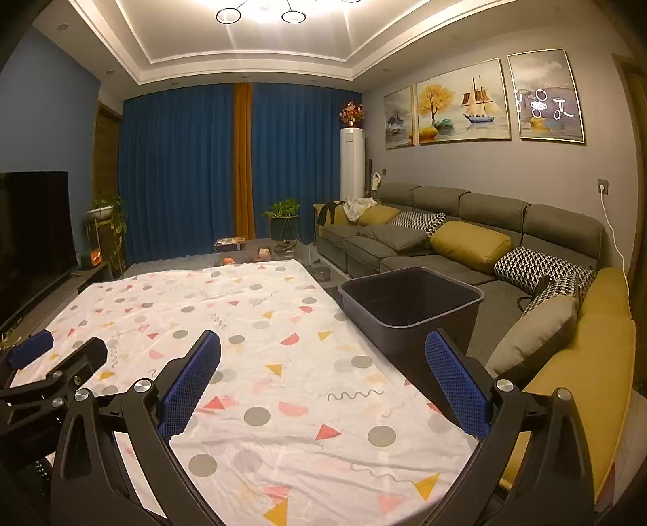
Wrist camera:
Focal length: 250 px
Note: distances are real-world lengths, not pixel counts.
the point at 390,372 to the point at 459,120 dist: 251cm.
the point at 439,279 → the bin located at 404,340 length: 24cm.
the grey sofa located at 487,222 compared to the bin located at 404,340, nearer: The bin.
the point at 260,319 range from camera: 48cm.
how much farther the point at 364,114 is than the point at 459,120: 153cm.
